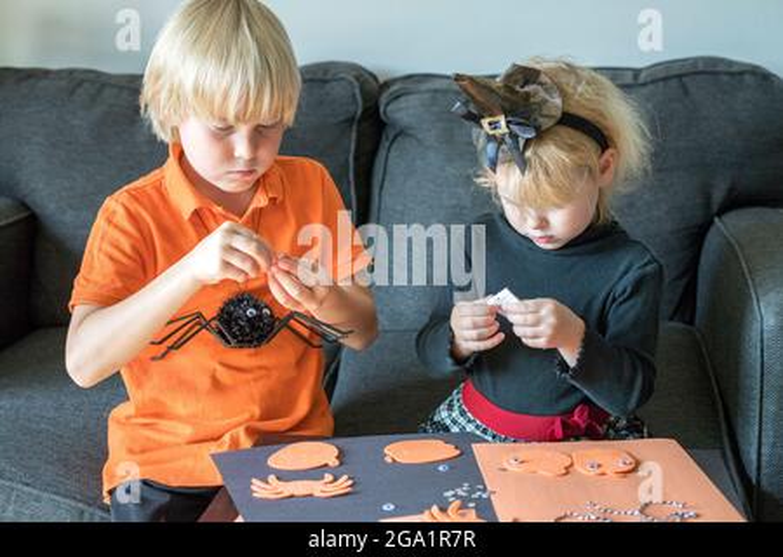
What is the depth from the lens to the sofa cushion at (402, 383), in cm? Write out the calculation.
Opposite edges: (336, 383), (456, 383)
Actual span parallel to the image plane ≈ 19.6 cm
Apparent span = 456 - 336 = 120 px
Focal length ≈ 1050 px
Depth = focal length × actual span / apparent span = 1050 × 19.6 / 120 = 171.5 cm
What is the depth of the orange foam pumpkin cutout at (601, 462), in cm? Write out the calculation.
Opposite edges: (573, 462), (637, 462)
Actual span parallel to the image plane ≈ 7.3 cm
Apparent span = 637 - 573 = 64 px
Depth = focal length × actual span / apparent span = 1050 × 7.3 / 64 = 119.8 cm
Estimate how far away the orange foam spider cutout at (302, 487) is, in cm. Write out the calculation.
Opposite edges: (250, 487), (354, 485)
Actual span parallel to the image plane ≈ 11.3 cm
Apparent span = √((354 - 250)² + (487 - 485)²) = 104 px
Depth = focal length × actual span / apparent span = 1050 × 11.3 / 104 = 114.1 cm
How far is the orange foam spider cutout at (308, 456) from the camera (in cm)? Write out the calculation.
Opposite edges: (267, 459), (340, 452)
Actual span parallel to the image plane ≈ 8.5 cm
Apparent span = √((340 - 267)² + (459 - 452)²) = 73 px
Depth = focal length × actual span / apparent span = 1050 × 8.5 / 73 = 122.3 cm
